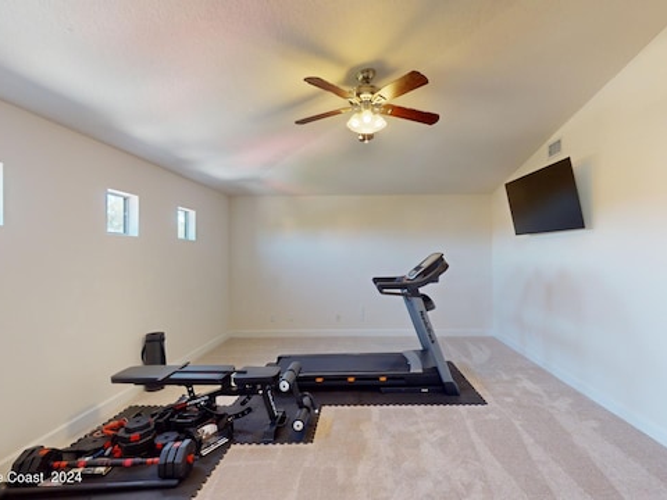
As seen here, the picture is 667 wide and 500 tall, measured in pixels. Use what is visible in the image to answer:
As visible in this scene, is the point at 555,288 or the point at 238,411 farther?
the point at 555,288

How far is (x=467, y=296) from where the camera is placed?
597 centimetres

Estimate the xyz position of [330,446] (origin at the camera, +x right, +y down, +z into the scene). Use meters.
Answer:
(-0.01, 1.40, 2.65)

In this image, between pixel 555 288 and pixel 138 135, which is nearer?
pixel 138 135

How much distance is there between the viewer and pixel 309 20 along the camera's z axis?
6.96 ft

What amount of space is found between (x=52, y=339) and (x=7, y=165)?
1215 mm

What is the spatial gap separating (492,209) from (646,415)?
3.82m

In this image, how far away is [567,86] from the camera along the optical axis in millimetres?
3103

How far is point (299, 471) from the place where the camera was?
237 cm

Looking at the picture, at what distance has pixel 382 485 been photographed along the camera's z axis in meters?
2.18

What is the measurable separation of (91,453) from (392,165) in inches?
162

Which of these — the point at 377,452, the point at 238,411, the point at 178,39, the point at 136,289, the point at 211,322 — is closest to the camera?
the point at 178,39

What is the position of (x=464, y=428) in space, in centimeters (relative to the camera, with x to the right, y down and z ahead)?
(103, 139, 283)

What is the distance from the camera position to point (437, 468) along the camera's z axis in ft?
7.62

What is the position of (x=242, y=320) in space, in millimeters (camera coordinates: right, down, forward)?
(-1479, 1163, 6285)

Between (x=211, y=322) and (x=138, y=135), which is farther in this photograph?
(x=211, y=322)

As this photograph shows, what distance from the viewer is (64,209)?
117 inches

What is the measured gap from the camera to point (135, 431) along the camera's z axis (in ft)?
8.52

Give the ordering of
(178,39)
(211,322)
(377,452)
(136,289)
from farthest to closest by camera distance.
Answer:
(211,322) > (136,289) > (377,452) > (178,39)

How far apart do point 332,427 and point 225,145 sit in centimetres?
279

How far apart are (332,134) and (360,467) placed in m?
3.05

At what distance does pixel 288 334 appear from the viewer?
619cm

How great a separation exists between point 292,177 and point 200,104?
2393mm
